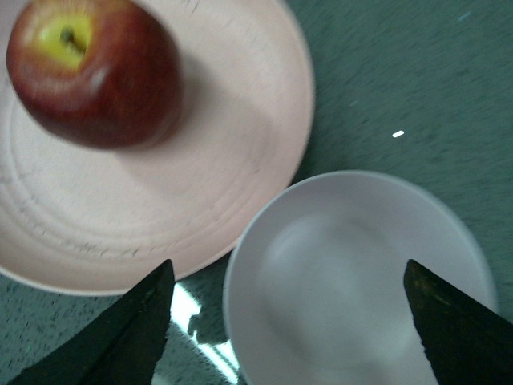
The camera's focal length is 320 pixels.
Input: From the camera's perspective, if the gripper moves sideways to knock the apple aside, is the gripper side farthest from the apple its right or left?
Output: right
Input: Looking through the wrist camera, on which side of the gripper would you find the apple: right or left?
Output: left
